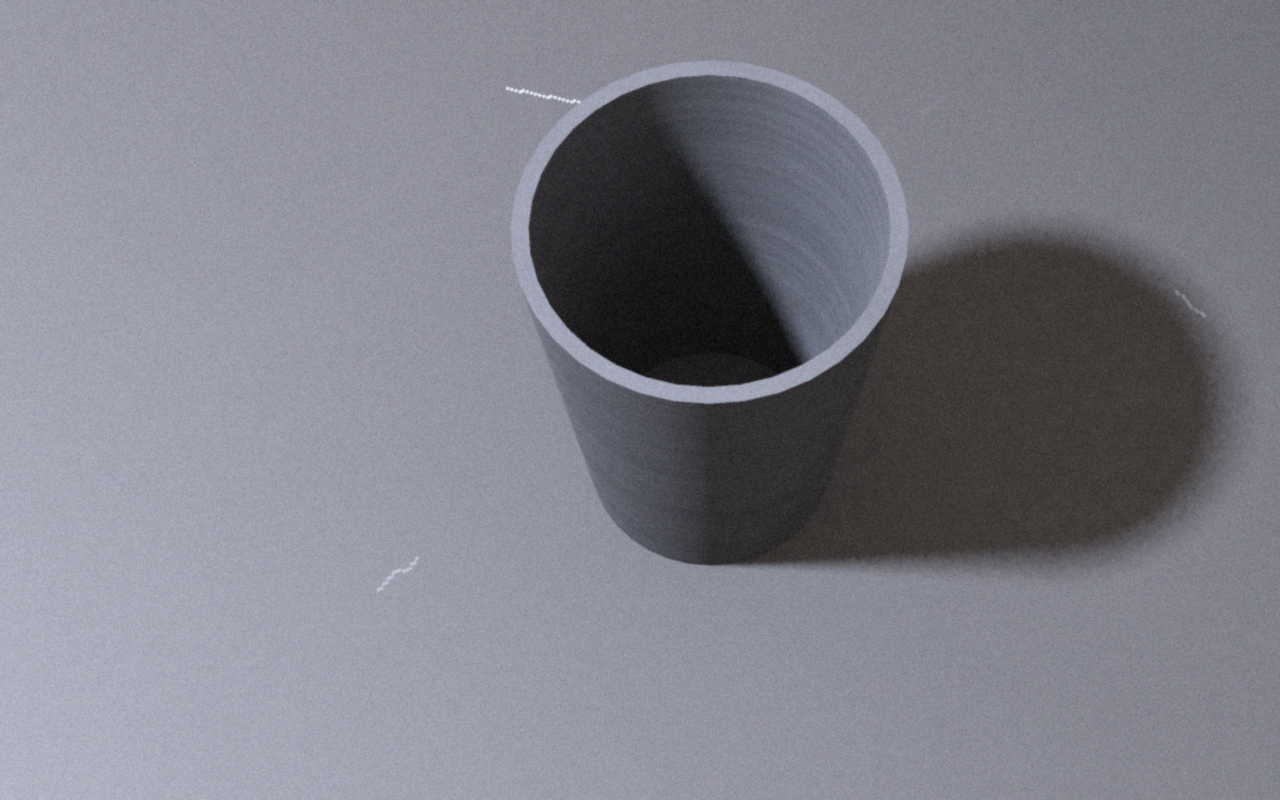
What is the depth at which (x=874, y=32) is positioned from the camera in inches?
24.57

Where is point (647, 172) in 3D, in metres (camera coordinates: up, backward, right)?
(0.041, -0.536, 0.001)

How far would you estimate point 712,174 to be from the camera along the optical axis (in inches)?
21.25

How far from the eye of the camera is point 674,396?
0.489 metres

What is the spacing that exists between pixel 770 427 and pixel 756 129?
5.7 cm

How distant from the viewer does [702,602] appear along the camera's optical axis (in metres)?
0.566

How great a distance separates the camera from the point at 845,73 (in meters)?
0.620

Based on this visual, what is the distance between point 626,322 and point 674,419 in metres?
0.073

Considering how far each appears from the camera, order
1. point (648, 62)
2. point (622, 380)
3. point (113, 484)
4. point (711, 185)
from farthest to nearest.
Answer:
1. point (648, 62)
2. point (113, 484)
3. point (711, 185)
4. point (622, 380)

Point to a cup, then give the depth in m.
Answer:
(710,288), 0.568 m

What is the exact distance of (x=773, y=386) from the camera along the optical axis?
48.9cm

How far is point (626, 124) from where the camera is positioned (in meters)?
0.523

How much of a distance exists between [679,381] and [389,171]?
0.078 m

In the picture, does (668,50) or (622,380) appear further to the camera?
(668,50)

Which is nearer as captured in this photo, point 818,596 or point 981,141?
point 818,596

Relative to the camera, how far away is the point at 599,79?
62.0 cm

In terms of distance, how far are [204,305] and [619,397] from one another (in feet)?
0.436

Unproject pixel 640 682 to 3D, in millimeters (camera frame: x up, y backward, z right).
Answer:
(-53, -559, 0)
